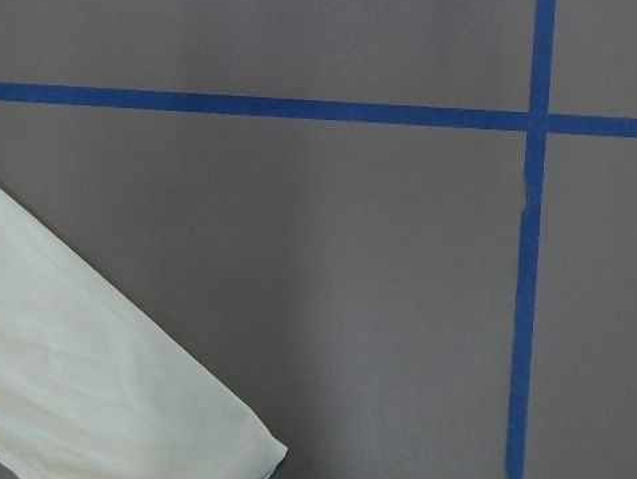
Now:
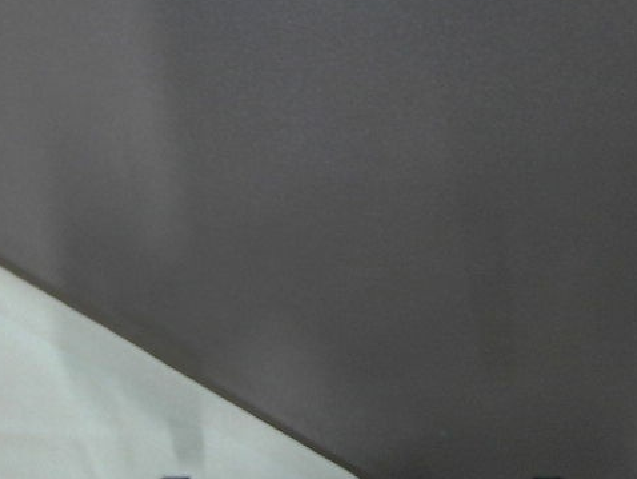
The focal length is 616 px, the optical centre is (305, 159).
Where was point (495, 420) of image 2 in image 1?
[324, 395]
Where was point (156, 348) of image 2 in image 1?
[164, 327]
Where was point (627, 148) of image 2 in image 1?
[413, 277]
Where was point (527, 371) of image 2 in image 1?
[345, 374]
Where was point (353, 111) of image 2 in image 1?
[289, 230]
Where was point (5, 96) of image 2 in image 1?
[114, 182]
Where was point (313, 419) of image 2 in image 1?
[236, 377]
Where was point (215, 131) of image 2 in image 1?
[218, 224]
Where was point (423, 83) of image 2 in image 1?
[325, 224]
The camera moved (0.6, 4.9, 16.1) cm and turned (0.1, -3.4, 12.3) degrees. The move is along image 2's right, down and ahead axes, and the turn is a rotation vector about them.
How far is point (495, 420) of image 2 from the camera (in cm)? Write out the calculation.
Match in image 1: (324, 395)
Lens distortion: small
With the camera's turn undone = (324, 395) rotated by (-0.1, 3.4, -12.3) degrees = (411, 384)
Disparity in x = 411 − 495 = -84 px
Pixels from centre = 411 − 305 = 106 px
Depth = (focal length × move right − pixels from centre × move ahead) / disparity = (616 × 0.6 − 106 × 16.1) / (-84) = (369.6 − 1706.6) / (-84) = -1337 / (-84) = 15.9 cm
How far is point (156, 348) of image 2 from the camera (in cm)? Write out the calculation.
Match in image 1: (164, 327)
Lens distortion: small
With the camera's turn undone = (164, 327) rotated by (-0.1, 3.4, -12.3) degrees = (240, 349)
Disparity in x = 240 − 156 = 84 px
Pixels from centre = 240 − 305 = -65 px
Depth = (focal length × move right − pixels from centre × move ahead) / disparity = (616 × 0.6 − (-65) × 16.1) / 84 = (369.6 − (-1046.5)) / 84 = 1416.1 / 84 = 16.9 cm
